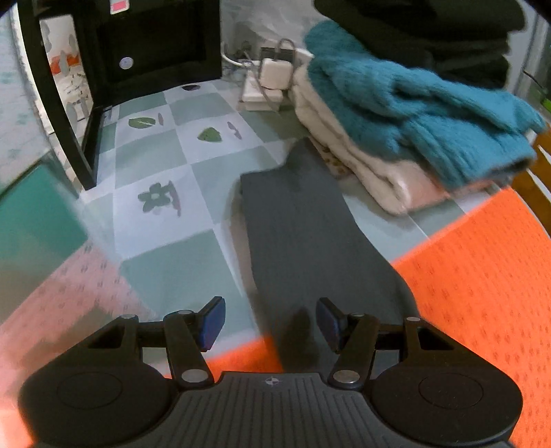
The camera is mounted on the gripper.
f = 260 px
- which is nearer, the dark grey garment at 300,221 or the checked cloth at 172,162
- The dark grey garment
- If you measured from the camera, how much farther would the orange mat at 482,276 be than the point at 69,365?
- About 0.157 m
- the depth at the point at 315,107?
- About 0.291 m
